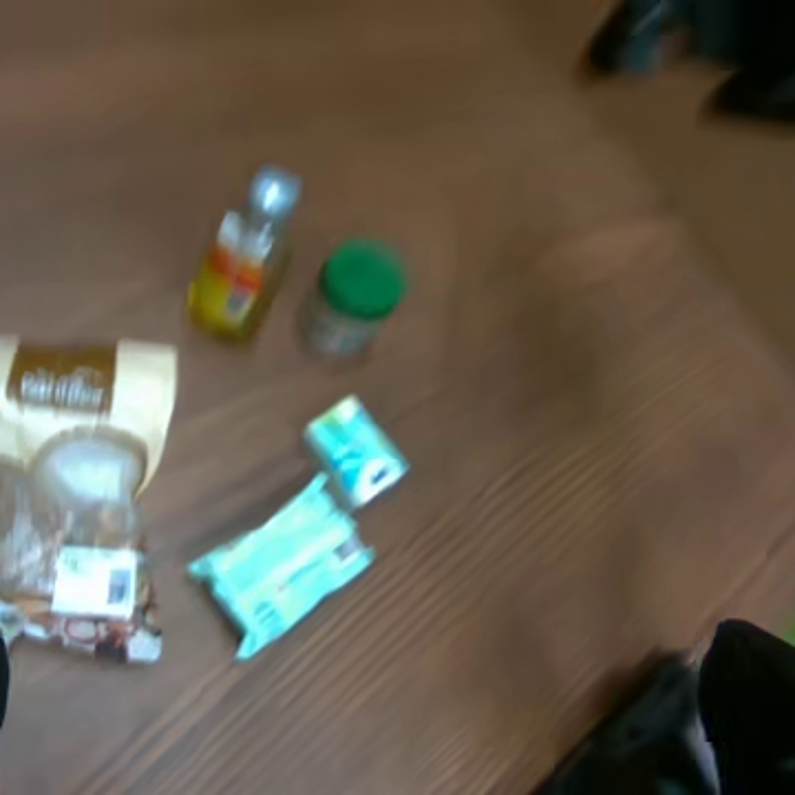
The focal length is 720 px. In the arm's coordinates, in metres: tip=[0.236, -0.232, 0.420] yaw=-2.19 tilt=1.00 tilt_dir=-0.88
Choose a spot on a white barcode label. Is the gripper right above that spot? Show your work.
White barcode label: at (93, 588)
Spot straight below the gripper: (85, 751)
Offset right in the picture ≈ -0.013 m
Offset up in the picture ≈ 0.092 m
Picture right, in the arm's axes = (cos(yaw), sin(yaw)) = (cos(-2.19), sin(-2.19)) = (-0.580, -0.814)
Picture up, in the arm's axes = (-sin(yaw), cos(yaw)) = (0.814, -0.580)
Move = offset right × picture right + offset up × picture up = -0.013 × (-0.580, -0.814) + 0.092 × (0.814, -0.580) = (0.082, -0.043) m
Goal = tip + move = (0.236, -0.232) + (0.082, -0.043) = (0.318, -0.275) m
Distance to move = √(0.082² + (-0.043)²) = 0.093 m
Lined up (within 0.02 m)? 0.093 ≥ 0.02, so no
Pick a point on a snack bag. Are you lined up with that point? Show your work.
Snack bag: at (60, 407)
Spot straight below the gripper: (85, 751)
Offset right in the picture ≈ -0.054 m
Offset up in the picture ≈ 0.212 m
Picture right, in the arm's axes = (cos(yaw), sin(yaw)) = (cos(-2.19), sin(-2.19)) = (-0.580, -0.814)
Picture up, in the arm's axes = (-sin(yaw), cos(yaw)) = (0.814, -0.580)
Move = offset right × picture right + offset up × picture up = -0.054 × (-0.580, -0.814) + 0.212 × (0.814, -0.580) = (0.204, -0.079) m
Goal = tip + move = (0.236, -0.232) + (0.204, -0.079) = (0.440, -0.311) m
Distance to move = √(0.204² + (-0.079)²) = 0.219 m
Lined up (within 0.02 m)? 0.219 ≥ 0.02, so no
